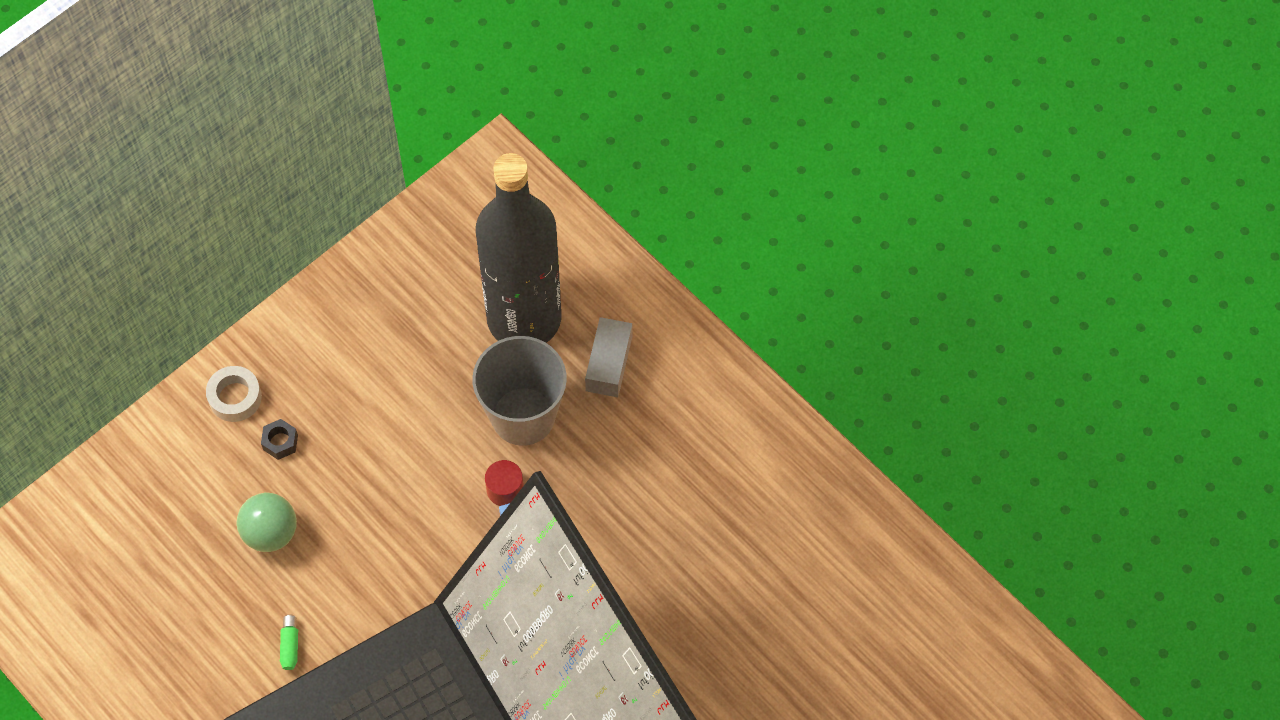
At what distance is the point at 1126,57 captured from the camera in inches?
128.15

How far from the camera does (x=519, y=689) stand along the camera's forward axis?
2103 mm

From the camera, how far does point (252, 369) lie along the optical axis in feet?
7.510

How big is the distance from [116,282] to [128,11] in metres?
0.434

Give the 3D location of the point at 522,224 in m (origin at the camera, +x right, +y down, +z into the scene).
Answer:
(-0.108, -0.124, 2.102)

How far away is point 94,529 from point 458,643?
0.376m

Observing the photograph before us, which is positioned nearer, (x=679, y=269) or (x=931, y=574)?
(x=931, y=574)

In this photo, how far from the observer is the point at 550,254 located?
7.059 feet

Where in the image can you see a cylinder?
(503, 482)

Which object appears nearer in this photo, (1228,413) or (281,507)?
(281,507)

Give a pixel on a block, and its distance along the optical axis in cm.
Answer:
(608, 357), 226.3 cm

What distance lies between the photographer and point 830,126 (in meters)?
3.204

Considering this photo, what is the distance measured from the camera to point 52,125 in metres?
2.257

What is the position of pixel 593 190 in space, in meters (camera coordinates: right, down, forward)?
(-0.064, -0.234, 3.159)

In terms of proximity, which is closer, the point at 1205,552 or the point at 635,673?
the point at 635,673

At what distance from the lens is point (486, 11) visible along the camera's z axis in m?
3.282

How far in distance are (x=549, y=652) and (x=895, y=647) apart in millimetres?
341

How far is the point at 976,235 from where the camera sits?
3133mm

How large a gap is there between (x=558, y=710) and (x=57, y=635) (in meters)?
0.493
